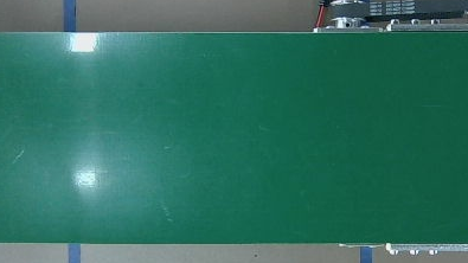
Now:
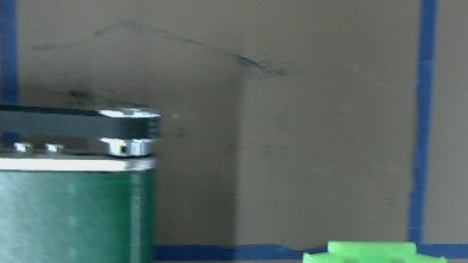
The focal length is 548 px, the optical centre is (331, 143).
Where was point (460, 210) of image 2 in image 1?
out of view
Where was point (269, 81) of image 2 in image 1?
out of view
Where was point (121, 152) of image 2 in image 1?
out of view
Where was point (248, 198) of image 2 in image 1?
out of view
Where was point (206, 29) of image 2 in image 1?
out of view
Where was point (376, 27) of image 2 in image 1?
out of view
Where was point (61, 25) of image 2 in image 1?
out of view
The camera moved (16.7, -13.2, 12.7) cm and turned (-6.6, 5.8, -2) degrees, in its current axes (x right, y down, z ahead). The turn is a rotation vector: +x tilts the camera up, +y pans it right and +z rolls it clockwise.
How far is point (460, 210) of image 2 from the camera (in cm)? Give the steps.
In image 1: out of view, so can't triangulate
Depth: about 34.2 cm
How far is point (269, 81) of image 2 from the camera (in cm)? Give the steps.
In image 1: out of view, so can't triangulate
Depth: about 31.9 cm
